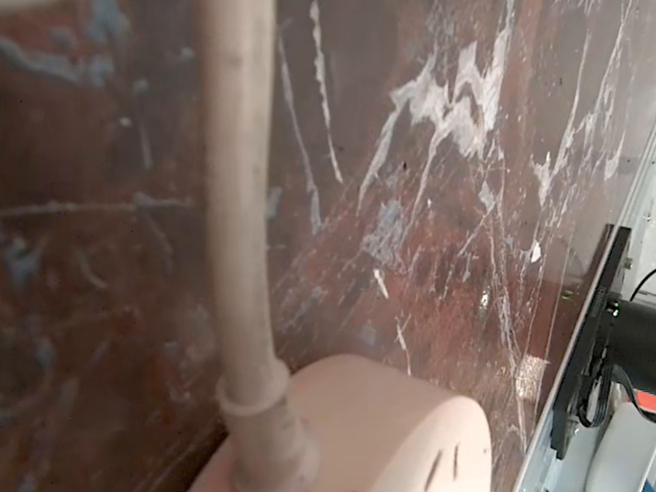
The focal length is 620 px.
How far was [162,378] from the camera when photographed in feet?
0.303

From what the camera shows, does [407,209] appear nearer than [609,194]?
Yes

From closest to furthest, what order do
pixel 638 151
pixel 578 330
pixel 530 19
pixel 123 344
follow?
pixel 123 344, pixel 530 19, pixel 578 330, pixel 638 151

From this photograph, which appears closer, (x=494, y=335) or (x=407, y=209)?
(x=407, y=209)

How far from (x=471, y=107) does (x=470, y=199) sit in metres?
0.028

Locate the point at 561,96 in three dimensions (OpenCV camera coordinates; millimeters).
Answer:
(102, -60, 257)

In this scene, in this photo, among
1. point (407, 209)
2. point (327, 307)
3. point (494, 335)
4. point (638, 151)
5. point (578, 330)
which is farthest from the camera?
point (638, 151)

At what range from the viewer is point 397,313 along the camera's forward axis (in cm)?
15.7

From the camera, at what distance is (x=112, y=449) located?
87 millimetres

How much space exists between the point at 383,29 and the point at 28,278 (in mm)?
81

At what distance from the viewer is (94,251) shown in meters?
0.078

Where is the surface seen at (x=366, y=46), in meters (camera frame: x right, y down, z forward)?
(0.008, -0.036, 0.119)

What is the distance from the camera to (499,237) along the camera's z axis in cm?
22.1

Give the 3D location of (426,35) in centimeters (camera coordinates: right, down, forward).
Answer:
(2.3, -4.4, 13.9)

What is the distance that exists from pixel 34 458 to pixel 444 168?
118 mm

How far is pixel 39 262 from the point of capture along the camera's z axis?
73 millimetres

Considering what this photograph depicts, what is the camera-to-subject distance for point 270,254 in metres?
0.108

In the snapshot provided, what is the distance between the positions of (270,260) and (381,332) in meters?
0.053

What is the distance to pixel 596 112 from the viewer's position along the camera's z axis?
1.079 ft

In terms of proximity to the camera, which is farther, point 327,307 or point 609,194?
point 609,194

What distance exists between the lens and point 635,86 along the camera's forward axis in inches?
17.11

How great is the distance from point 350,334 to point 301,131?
0.049 metres

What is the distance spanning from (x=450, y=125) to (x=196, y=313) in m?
0.093
